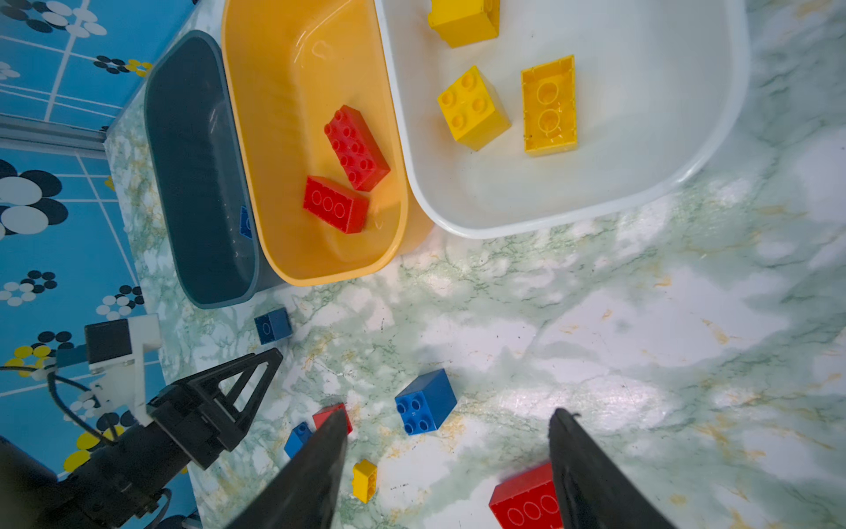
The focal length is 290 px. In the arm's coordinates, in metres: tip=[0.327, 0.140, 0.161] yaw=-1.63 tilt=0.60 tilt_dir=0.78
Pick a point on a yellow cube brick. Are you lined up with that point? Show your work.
Yellow cube brick: pixel (547, 81)
Spot straight below the gripper: (531, 312)
Offset right in the picture ~ 0.012 m
Offset up in the picture ~ 0.146 m
Picture right, in the arm's axes = (cos(yaw), sin(yaw)) = (cos(-1.63), sin(-1.63)) = (-0.059, -0.998)
Picture up, in the arm's axes = (-sin(yaw), cos(yaw)) = (0.998, -0.059)
Move = offset right * picture right + offset up * picture up = 0.012 * (-0.059, -0.998) + 0.146 * (0.998, -0.059) = (0.145, -0.021) m
New position = tip + move = (0.327, 0.140) + (0.145, -0.021) = (0.472, 0.119) m
Distance to move = sqrt(0.145**2 + (-0.021)**2) = 0.147 m
Lined up (within 0.02 m)? 0.147 >= 0.02, so no
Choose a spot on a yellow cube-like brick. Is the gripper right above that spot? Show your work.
Yellow cube-like brick: pixel (465, 20)
Spot straight below the gripper: (531, 312)
Offset right in the picture ~ -0.039 m
Offset up in the picture ~ 0.189 m
Picture right, in the arm's axes = (cos(yaw), sin(yaw)) = (cos(-1.63), sin(-1.63)) = (-0.059, -0.998)
Picture up, in the arm's axes = (-sin(yaw), cos(yaw)) = (0.998, -0.059)
Move = offset right * picture right + offset up * picture up = -0.039 * (-0.059, -0.998) + 0.189 * (0.998, -0.059) = (0.191, 0.028) m
New position = tip + move = (0.327, 0.140) + (0.191, 0.028) = (0.518, 0.168) m
Distance to move = sqrt(0.191**2 + 0.028**2) = 0.193 m
Lined up (within 0.02 m)? 0.193 >= 0.02, so no
